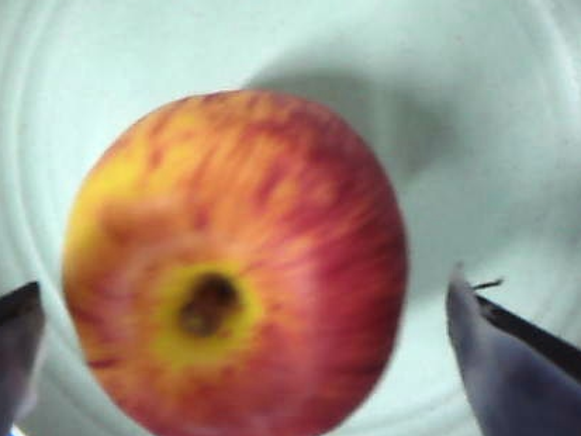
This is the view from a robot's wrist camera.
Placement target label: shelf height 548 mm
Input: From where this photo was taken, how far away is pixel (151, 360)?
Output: Maybe 0.116 m.
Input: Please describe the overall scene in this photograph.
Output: The photograph presents a close view of a round fruit with streaked red, orange and yellow skin, resting on a pale, greenish-white surface with curved ridges. Dark-edged gripper fingers extend into view from the left and right, and a soft shadow lies behind the fruit.
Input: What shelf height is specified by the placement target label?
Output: The specified shelf height is 548 mm.
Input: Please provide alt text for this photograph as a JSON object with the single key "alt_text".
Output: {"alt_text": "A red and yellow apple rests on a pale surface between two gripper fingers."}
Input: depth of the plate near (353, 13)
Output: It's 0.156 m away.
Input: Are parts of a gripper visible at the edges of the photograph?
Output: Yes, parts of a gripper are visible at the left and right edges.
